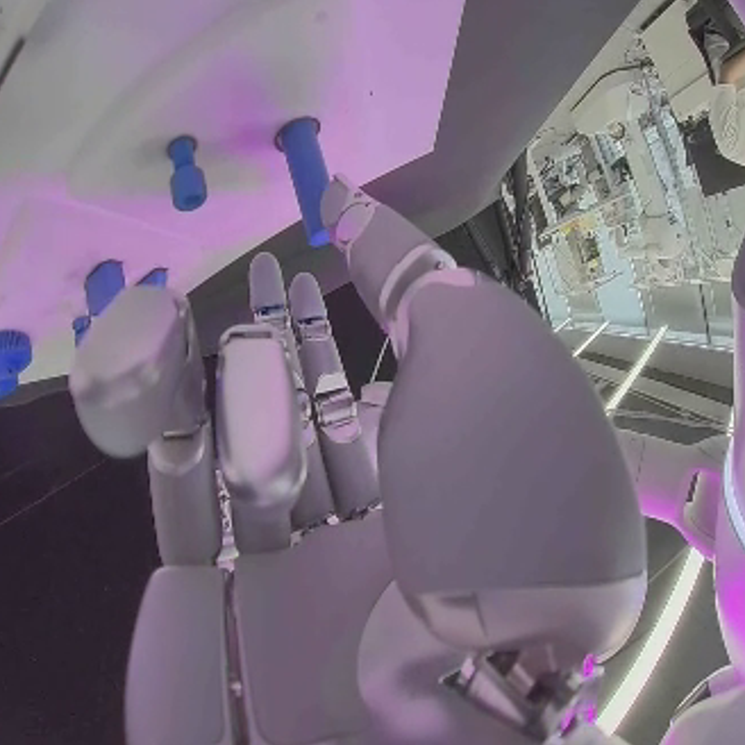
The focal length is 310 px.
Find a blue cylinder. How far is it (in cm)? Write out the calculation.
Location: (300, 148)
Edges: (295, 121), (317, 247)
Span in the image = √((317 − 295)² + (247 − 121)²) = 128 px
True span ≈ 4.8 cm
Depth = focal length × true span / span in the image = 310 × 4.8 / 128 = 11.6 cm
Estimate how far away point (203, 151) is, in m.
0.103
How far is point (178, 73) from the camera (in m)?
0.068
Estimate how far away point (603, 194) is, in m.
2.819
